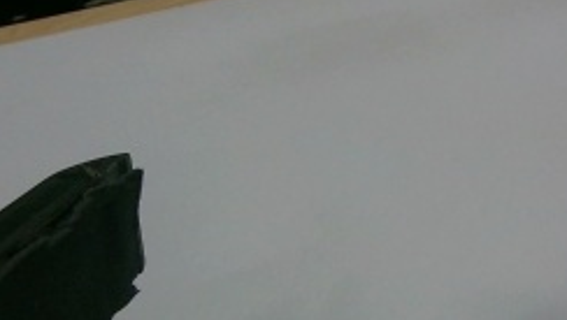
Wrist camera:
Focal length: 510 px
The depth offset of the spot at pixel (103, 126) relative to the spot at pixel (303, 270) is 10.0 cm.
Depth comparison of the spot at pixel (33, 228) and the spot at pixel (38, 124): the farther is the spot at pixel (38, 124).
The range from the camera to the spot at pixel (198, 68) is 35.8 cm.
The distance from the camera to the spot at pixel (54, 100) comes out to 34.4 cm.
